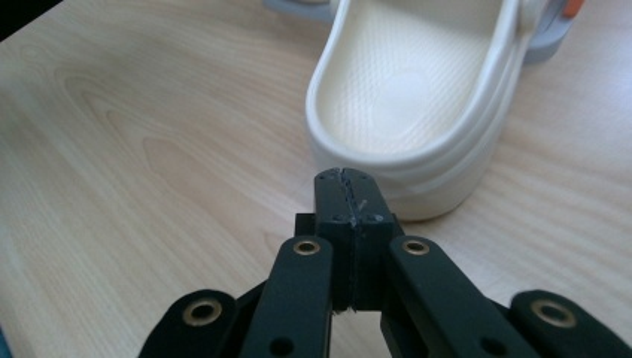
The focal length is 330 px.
Estimate depth: the spot at (133, 176). [cm] Leave out the unit. 21
How far from the spot at (243, 251) is the spot at (219, 217) in cm? Leave out the unit. 3
what depth is the spot at (243, 251) at
[cm] Leave out the unit. 17
Distance of the spot at (219, 217) from the lens in cm? Leave out the unit. 18
closer to camera: the spot at (182, 246) or the spot at (503, 217)? spot at (503, 217)
What's the straight distance from the spot at (182, 246) over to the spot at (503, 217) in cm? Leave out the unit. 16
What depth would a depth sensor at the camera report for the spot at (339, 325) in cm? Leave out the unit. 14
